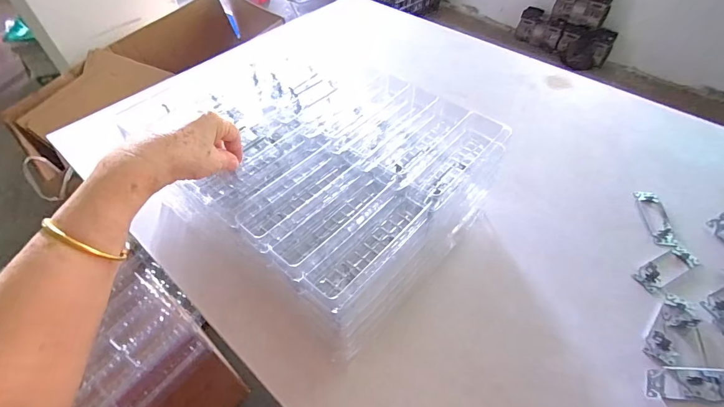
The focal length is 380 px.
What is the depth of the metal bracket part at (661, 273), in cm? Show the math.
Opposite edges: (641, 286), (688, 251)
Physical size ≈ 8.8 cm
Size in pixels = √((688 − 641)² + (286 − 251)²) = 59 px
Depth = focal length × physical size ÷ size in pixels = 380 × 8.8 ÷ 59 = 56.7 cm
